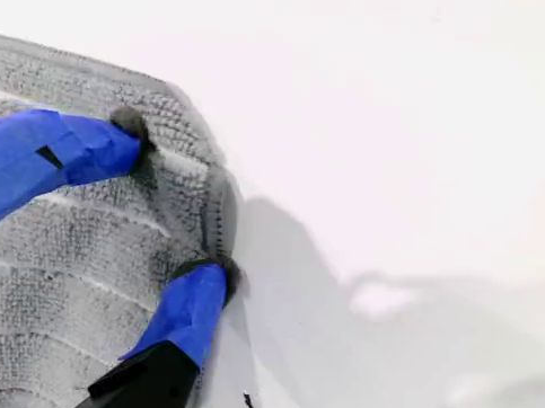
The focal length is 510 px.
Prompt: If you measured straight from the towel at <42, 249> to point <433, 112> with a ruler, what would you get (millimeters)?
Response: approximately 131 mm

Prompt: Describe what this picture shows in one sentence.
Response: Two gripper fingers wrapped in blue tape with dark tips are at the edge of a grey, ribbed towel lying on a white surface, with shadows to the right.

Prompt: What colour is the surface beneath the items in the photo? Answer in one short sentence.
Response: The surface is white.

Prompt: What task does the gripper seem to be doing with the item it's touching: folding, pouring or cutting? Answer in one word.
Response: Folding

